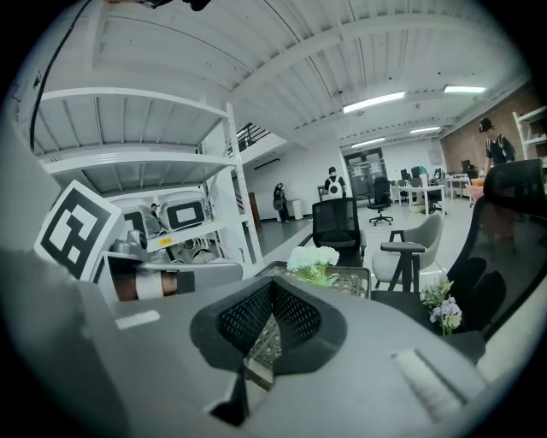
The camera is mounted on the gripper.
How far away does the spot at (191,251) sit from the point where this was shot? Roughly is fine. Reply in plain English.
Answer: Its depth is about 3.3 m.
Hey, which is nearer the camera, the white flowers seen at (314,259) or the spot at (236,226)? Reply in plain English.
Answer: It's the white flowers seen at (314,259).
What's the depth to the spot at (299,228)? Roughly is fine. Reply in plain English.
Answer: The camera is 3.2 m from the spot at (299,228).
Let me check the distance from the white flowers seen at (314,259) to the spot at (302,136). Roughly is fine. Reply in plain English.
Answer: Roughly 4.2 m.
